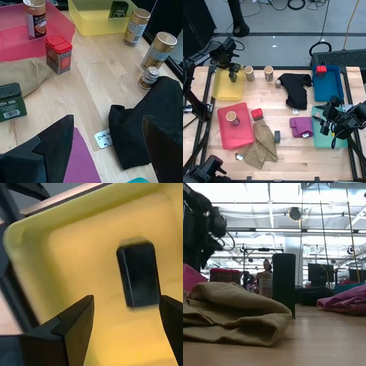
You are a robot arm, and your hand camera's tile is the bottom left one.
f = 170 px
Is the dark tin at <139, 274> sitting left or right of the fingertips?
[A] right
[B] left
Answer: A
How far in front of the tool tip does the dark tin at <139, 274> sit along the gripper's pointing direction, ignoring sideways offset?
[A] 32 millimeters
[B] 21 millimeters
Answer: A
